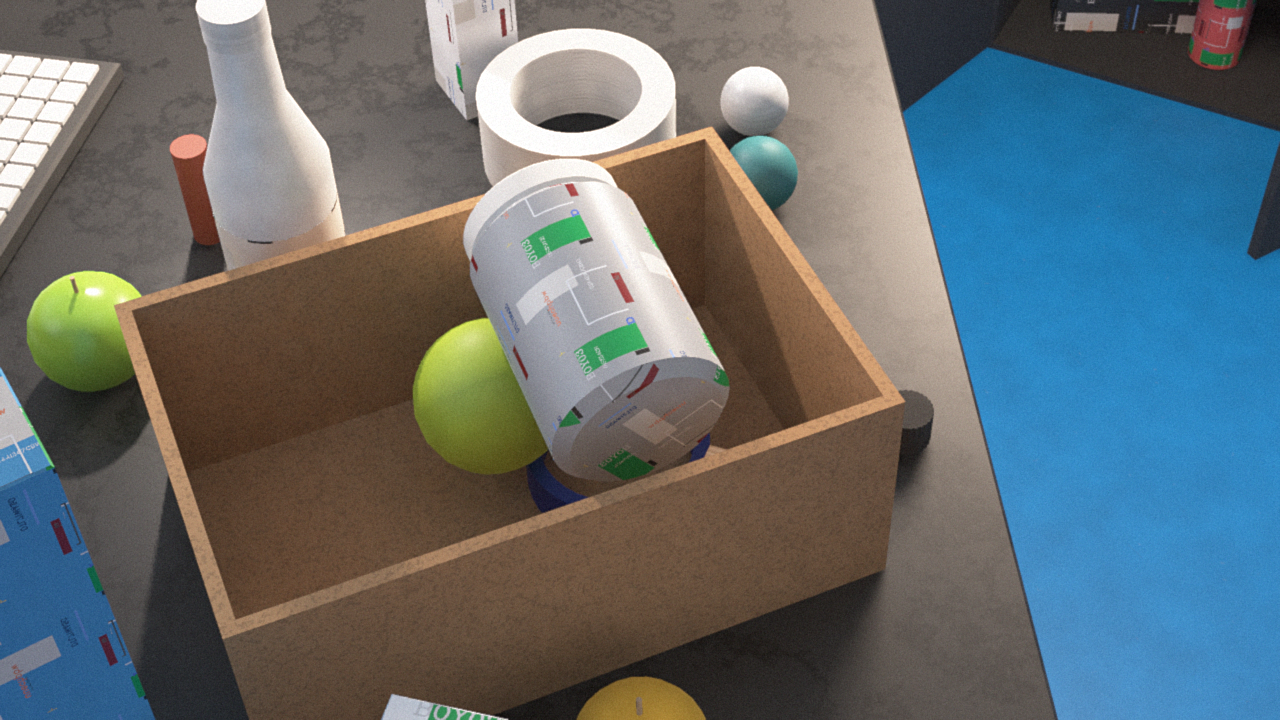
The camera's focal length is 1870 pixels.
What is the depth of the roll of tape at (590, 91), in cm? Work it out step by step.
Real span: about 11.4 cm
Edges: (479, 119), (671, 72)
Span in pixels = sqrt((671 - 479)^2 + (119 - 72)^2) = 198 px
Distance = focal length * real span / span in pixels = 1870 * 11.4 / 198 = 107.7 cm
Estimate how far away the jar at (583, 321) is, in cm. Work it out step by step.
Real span: about 8.0 cm
Edges: (508, 360), (673, 277)
Span in pixels = sqrt((673 - 508)^2 + (360 - 277)^2) = 185 px
Distance = focal length * real span / span in pixels = 1870 * 8.0 / 185 = 80.9 cm
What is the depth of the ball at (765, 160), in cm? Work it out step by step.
Real span: about 3.9 cm
Edges: (749, 137), (790, 195)
Span in pixels = sqrt((790 - 749)^2 + (195 - 137)^2) = 71 px
Distance = focal length * real span / span in pixels = 1870 * 3.9 / 71 = 102.7 cm
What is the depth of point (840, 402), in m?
0.859
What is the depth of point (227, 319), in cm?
88.0
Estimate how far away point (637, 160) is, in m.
0.916
